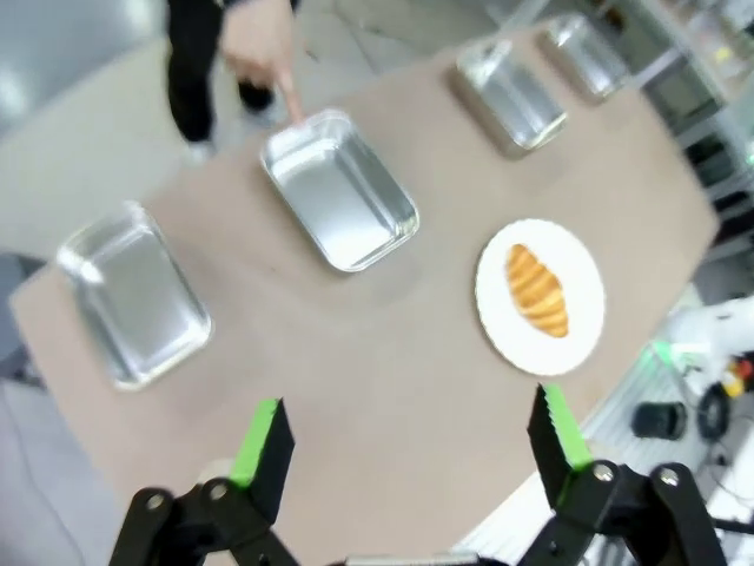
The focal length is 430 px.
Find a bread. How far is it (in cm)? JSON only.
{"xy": [535, 288], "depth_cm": 54.6}
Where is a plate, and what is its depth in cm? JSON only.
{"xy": [540, 354], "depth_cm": 55.4}
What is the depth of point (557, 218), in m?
0.622
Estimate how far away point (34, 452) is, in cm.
101.3
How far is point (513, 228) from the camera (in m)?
0.579
